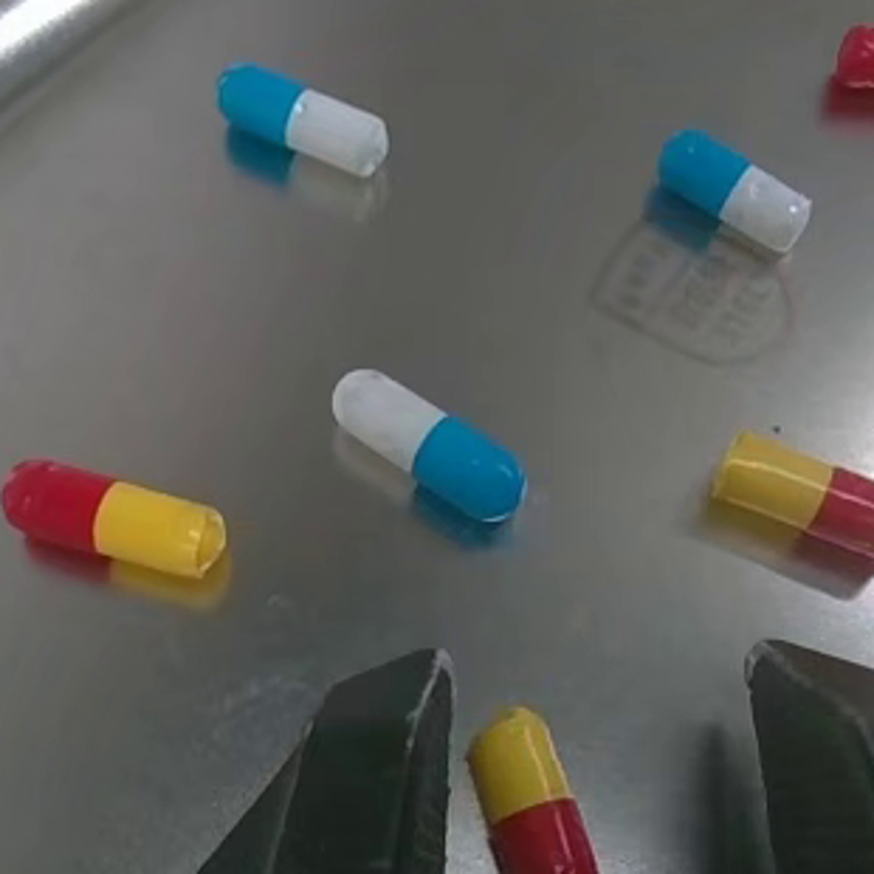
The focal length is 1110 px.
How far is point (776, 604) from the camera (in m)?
0.113
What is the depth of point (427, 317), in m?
0.125
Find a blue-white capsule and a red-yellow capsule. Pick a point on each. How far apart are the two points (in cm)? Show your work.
Blue-white capsule: at (477, 475), depth ≈ 11.2 cm
Red-yellow capsule: at (539, 841), depth ≈ 9.7 cm
Gap in the image plane ≈ 3.4 cm
Depth gap = 11.2 − 9.7 = 1.5 cm
Distance = √(gap in the image plane² + depth gap²) = √(3.4² + 1.5²) = 3.7 cm
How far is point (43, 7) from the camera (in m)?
0.140
